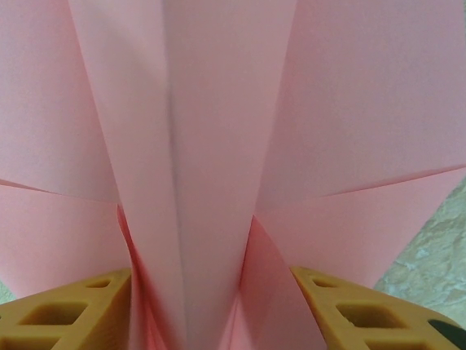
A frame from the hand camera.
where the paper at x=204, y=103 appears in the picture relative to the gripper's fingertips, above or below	above
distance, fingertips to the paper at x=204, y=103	5.3 centimeters
